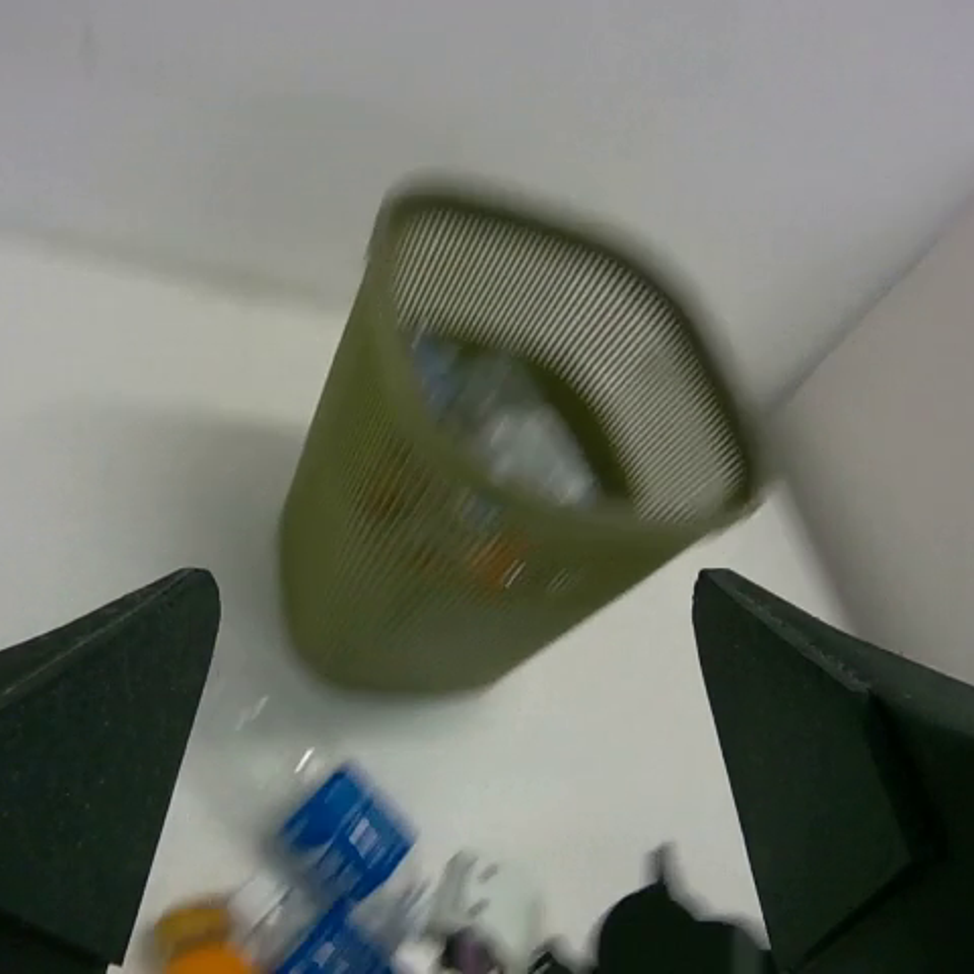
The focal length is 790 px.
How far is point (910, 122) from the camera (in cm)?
78.4
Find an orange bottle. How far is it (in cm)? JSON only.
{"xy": [191, 932], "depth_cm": 43.3}
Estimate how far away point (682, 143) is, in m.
0.759
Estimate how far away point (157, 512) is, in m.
0.597
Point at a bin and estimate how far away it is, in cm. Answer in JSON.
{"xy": [431, 573], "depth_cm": 43.1}
